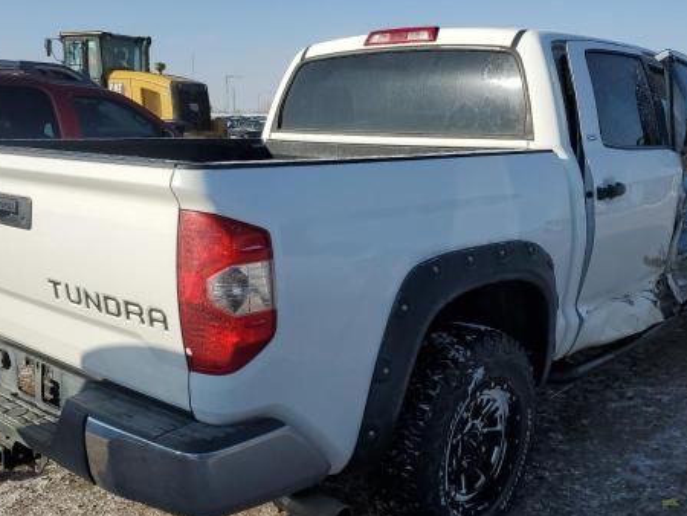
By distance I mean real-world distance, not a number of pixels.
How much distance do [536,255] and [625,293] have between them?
118 centimetres

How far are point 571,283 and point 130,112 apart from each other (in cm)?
518

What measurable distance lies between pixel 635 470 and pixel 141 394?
8.02 ft

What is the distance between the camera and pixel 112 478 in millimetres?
2172

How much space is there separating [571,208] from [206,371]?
1849 mm

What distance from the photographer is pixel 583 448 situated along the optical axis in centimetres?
395

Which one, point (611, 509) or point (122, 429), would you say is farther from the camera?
point (611, 509)

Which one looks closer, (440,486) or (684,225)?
(440,486)

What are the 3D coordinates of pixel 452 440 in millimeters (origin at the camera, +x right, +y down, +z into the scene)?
(384, 642, 2800)

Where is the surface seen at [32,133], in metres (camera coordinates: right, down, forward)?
(-2.57, -1.03, 6.67)

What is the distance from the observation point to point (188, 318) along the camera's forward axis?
210 centimetres

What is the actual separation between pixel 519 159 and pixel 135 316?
157 cm

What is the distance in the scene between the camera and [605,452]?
3.89 metres

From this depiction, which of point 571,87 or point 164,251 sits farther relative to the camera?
point 571,87

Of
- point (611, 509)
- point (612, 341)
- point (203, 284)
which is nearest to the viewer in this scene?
point (203, 284)

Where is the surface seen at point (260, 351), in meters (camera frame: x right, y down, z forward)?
(-0.22, 0.25, 2.12)

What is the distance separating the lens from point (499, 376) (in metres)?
2.91

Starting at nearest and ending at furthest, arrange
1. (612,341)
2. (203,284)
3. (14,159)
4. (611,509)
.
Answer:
1. (203,284)
2. (14,159)
3. (611,509)
4. (612,341)

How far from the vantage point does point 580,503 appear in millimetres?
3374

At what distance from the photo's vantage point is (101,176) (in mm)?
2214

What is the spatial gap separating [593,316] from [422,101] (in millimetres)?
1296

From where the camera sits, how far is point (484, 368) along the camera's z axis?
9.22 ft

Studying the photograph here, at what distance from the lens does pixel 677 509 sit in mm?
3336
